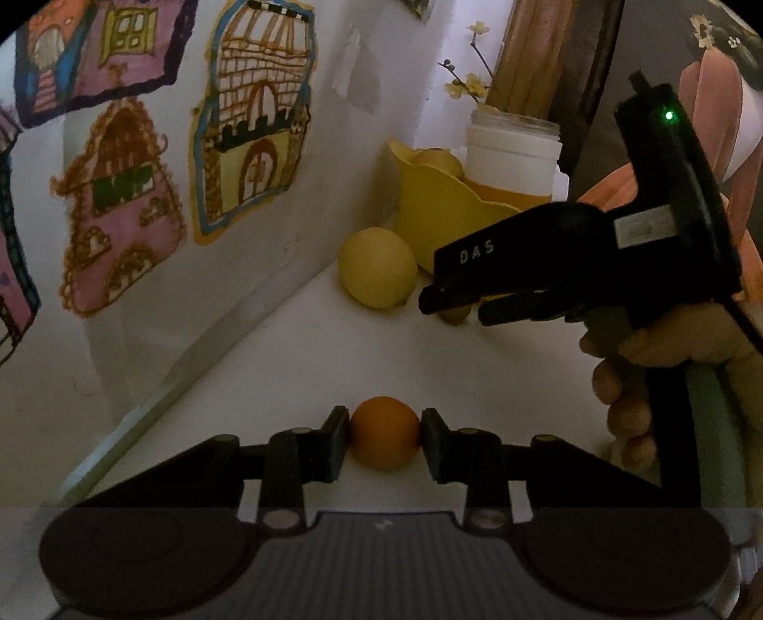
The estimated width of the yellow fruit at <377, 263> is 54 millimetres.
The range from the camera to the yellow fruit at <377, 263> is 230 millimetres.
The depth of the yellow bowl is 249 millimetres.
